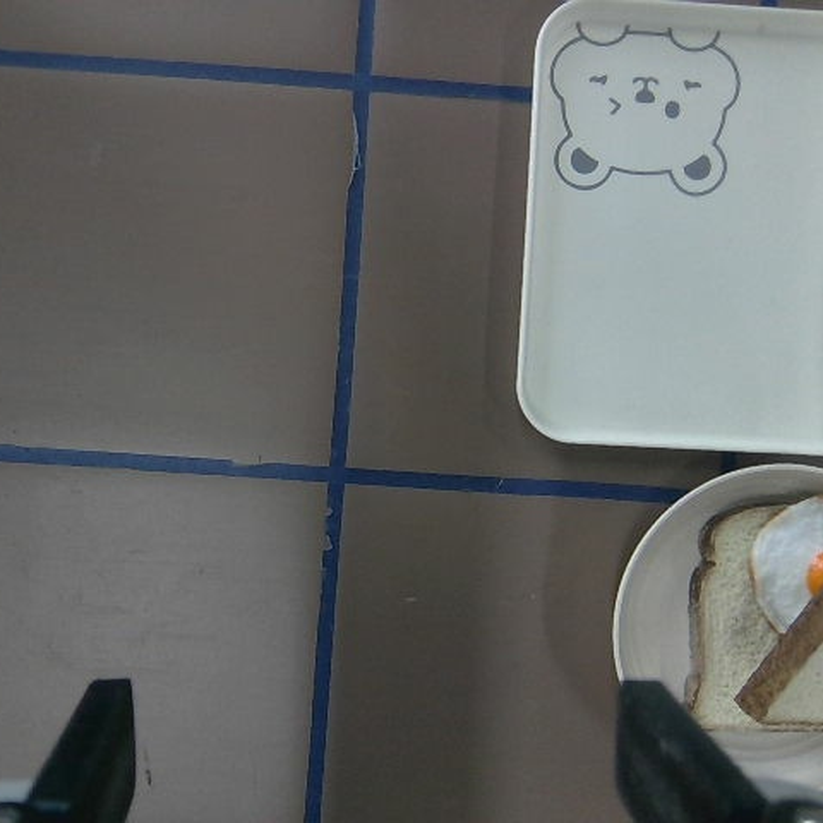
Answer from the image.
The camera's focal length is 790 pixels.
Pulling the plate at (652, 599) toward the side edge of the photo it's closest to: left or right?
right
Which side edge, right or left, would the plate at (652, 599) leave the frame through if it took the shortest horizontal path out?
right
